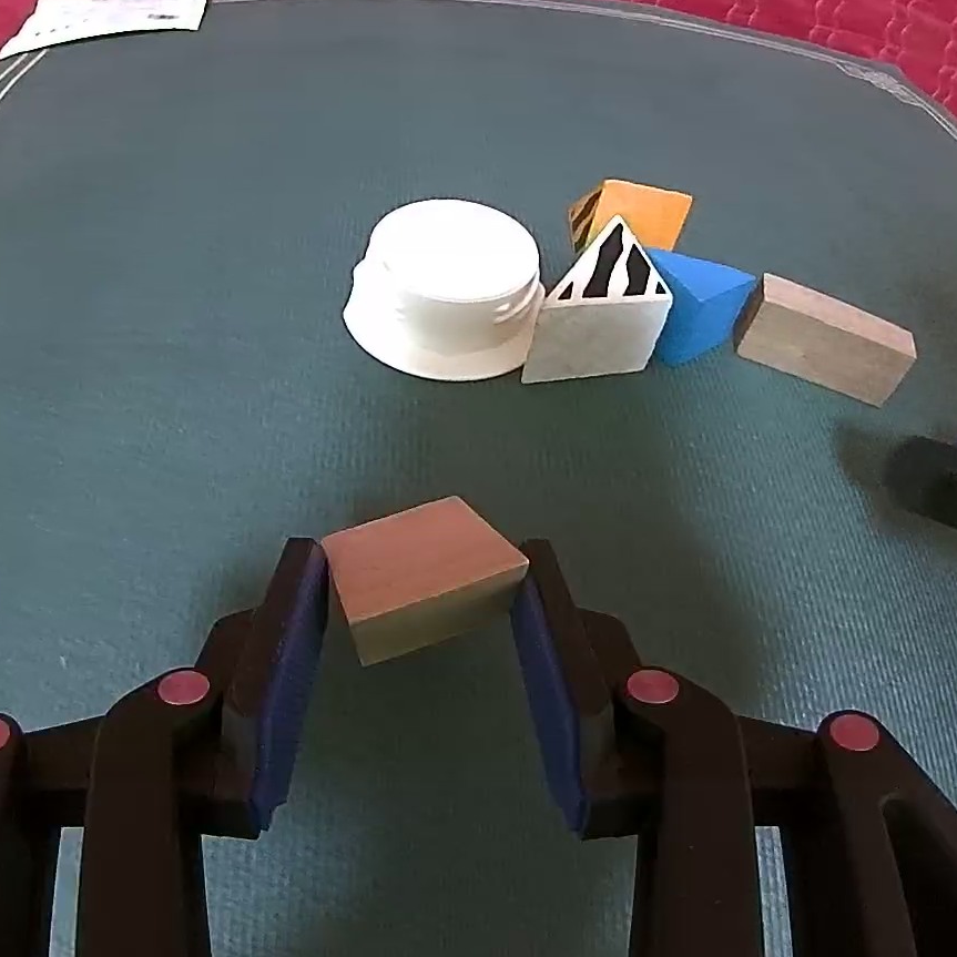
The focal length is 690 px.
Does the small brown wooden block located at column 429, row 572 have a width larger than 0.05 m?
no

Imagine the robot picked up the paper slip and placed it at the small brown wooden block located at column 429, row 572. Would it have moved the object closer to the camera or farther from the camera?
closer

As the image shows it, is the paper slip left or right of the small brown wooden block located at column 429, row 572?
left

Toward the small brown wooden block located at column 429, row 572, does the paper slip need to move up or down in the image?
down

